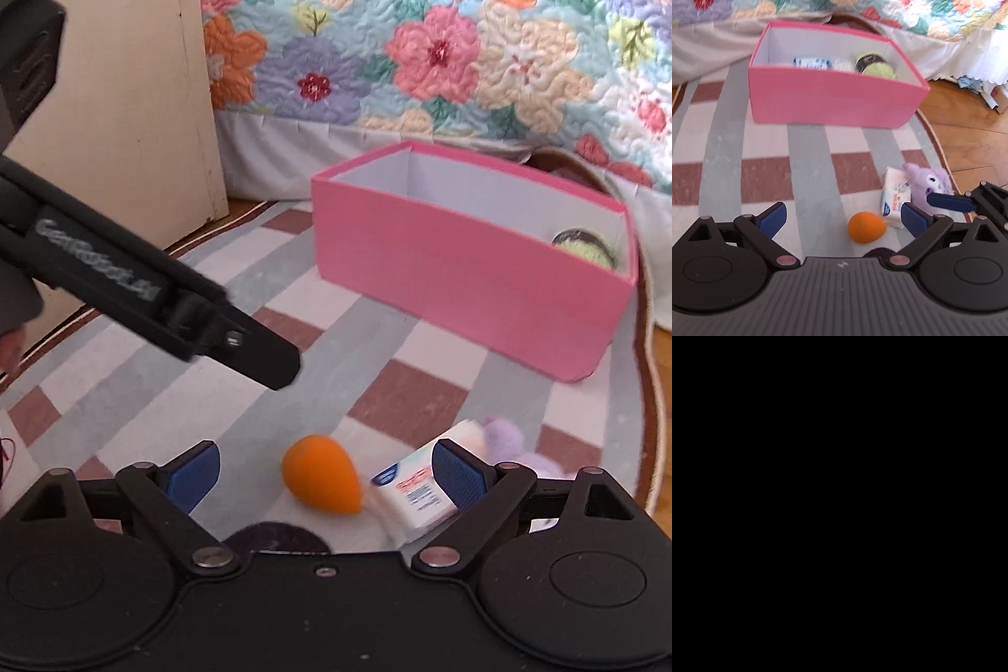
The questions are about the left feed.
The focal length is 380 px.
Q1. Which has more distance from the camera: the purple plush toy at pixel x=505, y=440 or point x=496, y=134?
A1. point x=496, y=134

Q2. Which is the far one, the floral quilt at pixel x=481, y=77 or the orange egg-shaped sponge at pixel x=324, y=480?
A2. the floral quilt

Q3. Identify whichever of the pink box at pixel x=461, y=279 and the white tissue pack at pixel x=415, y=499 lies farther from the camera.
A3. the pink box

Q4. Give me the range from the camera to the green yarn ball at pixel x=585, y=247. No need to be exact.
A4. 309 mm

